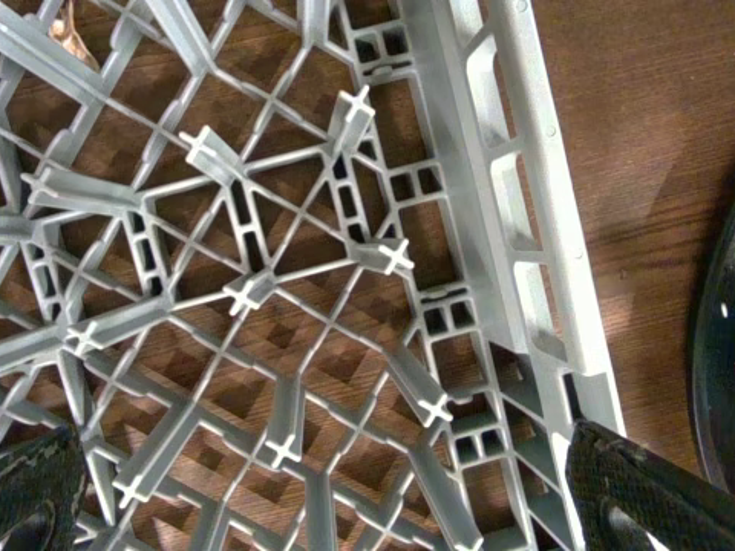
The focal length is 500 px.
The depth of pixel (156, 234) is 23.1 cm.
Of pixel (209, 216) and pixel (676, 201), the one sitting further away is pixel (676, 201).
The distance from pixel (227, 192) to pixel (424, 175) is 9.6 cm.
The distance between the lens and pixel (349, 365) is 26.0 cm.
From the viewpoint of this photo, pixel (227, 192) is 23.2 cm away.
